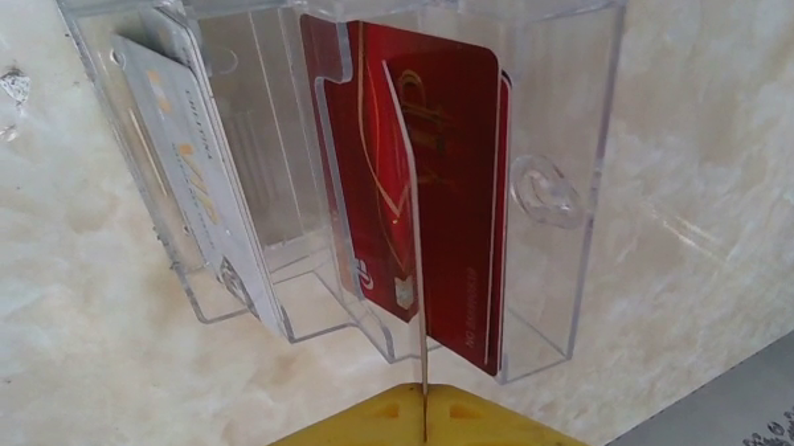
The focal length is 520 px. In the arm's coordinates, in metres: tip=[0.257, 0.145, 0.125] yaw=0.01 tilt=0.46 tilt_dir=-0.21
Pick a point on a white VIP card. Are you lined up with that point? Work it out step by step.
White VIP card: pixel (177, 113)
Where the gripper would land: (280, 159)
Offset right in the image ≈ -0.029 m
Offset up in the image ≈ 0.034 m
Image right, in the arm's axes = (cos(yaw), sin(yaw)) = (cos(0.01), sin(0.01)) = (1.000, 0.010)
Image up, in the arm's axes = (-sin(yaw), cos(yaw)) = (-0.010, 1.000)
Move = offset right × image right + offset up × image up = -0.029 × (1.000, 0.010) + 0.034 × (-0.010, 1.000) = (-0.029, 0.034) m
New position = tip + move = (0.257, 0.145) + (-0.029, 0.034) = (0.228, 0.179) m
Distance to move = √((-0.029)² + 0.034²) = 0.045 m
Lined up (within 0.02 m)? 0.045 ≥ 0.02, so no
